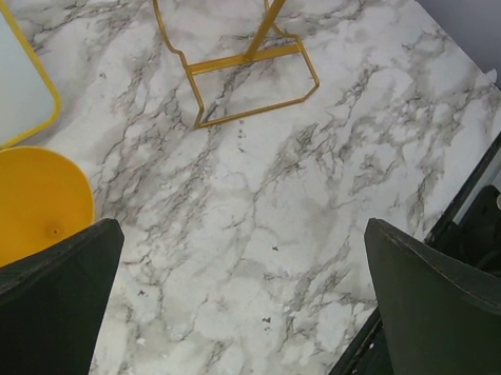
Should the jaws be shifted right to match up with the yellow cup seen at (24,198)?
No.
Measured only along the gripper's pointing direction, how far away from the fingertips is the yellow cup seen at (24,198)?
About 11.0 cm.
